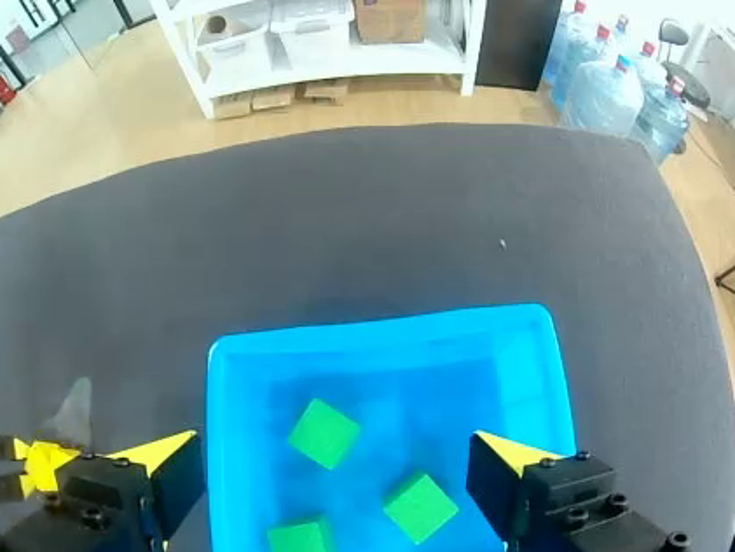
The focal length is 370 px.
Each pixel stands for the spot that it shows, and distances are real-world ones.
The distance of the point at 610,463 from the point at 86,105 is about 2.76 meters.
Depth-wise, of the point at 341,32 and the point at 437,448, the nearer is the point at 437,448.
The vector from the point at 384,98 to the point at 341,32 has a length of 0.34 meters.
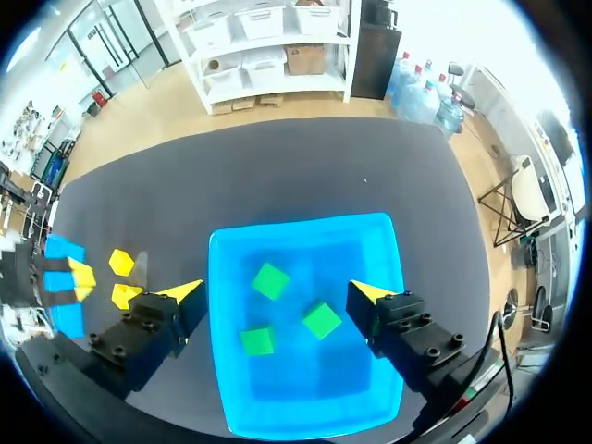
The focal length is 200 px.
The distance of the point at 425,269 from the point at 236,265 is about 0.24 meters.
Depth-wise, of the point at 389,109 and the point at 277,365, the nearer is the point at 277,365.
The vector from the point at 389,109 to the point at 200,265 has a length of 1.61 meters.
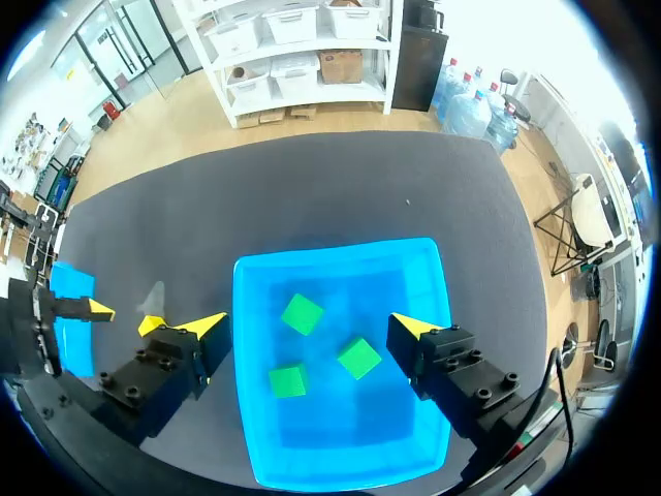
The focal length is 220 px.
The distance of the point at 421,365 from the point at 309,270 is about 0.13 meters.
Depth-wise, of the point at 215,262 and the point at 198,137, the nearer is the point at 215,262.
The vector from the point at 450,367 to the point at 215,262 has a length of 0.26 meters.
